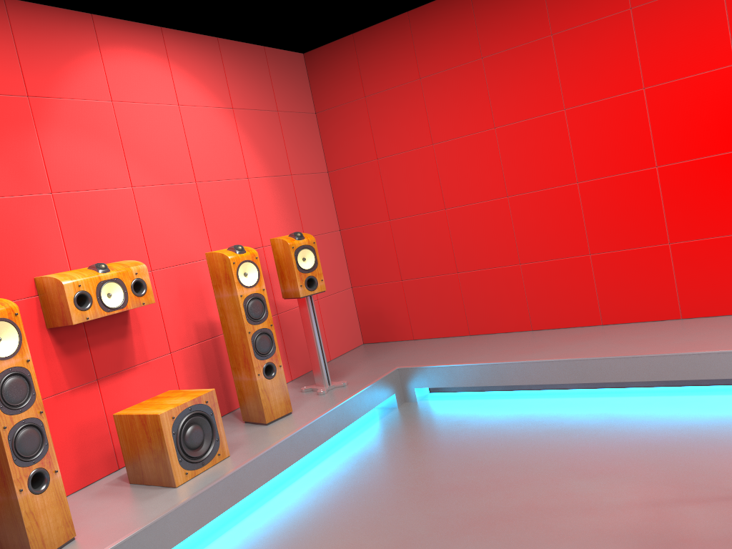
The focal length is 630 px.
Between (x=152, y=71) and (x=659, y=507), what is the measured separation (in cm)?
358

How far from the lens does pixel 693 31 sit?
380 centimetres

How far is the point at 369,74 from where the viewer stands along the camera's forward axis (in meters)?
4.99

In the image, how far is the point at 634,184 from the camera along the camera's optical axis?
4.13 m

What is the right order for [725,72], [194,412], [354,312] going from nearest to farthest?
[194,412]
[725,72]
[354,312]

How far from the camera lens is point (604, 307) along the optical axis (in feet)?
14.3

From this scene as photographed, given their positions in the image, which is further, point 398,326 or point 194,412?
point 398,326

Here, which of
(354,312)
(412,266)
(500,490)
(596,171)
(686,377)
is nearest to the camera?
(500,490)

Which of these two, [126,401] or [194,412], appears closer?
[194,412]

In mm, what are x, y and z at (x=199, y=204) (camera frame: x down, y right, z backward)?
(-456, -1080, -4102)

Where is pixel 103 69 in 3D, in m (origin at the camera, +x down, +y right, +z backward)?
(-1.17, -1.50, -3.62)

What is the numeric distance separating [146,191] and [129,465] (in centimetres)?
159

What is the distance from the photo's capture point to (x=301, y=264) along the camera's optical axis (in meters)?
4.06

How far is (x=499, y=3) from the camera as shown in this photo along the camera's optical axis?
4.37 m

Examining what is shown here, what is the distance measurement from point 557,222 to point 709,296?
1.06m

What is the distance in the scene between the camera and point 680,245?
13.3 ft

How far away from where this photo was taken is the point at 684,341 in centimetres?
362

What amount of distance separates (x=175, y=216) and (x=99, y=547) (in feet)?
6.69

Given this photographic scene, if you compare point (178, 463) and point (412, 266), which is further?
point (412, 266)

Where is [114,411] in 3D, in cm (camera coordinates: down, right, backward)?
(74, -136, -341)

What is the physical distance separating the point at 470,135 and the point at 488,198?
48 cm

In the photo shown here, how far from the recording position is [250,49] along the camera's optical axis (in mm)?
4721

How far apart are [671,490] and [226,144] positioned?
3.36m
